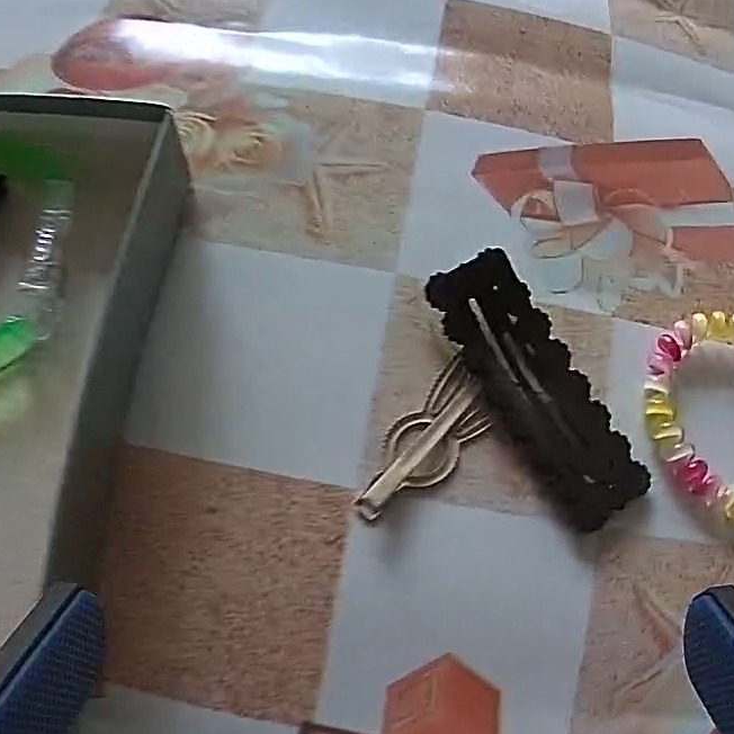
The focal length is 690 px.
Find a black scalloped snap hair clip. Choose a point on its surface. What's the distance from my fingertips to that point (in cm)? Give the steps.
Where the fingertips would meet: at (391, 569), depth ≈ 13.1 cm
Black scalloped snap hair clip: at (531, 384), depth ≈ 18.5 cm
Forward = object depth - fingertip depth = 18.5 - 13.1 = 5.4 cm
Right of the fingertips ≈ 3.8 cm
Down from the fingertips ≈ -3.6 cm
Distance = √(forward² + right² + down²) = √(5.4² + 3.8² + (-3.6)²) = 7.5 cm
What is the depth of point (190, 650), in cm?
16.2
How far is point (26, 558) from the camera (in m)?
0.161
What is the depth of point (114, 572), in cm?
16.6
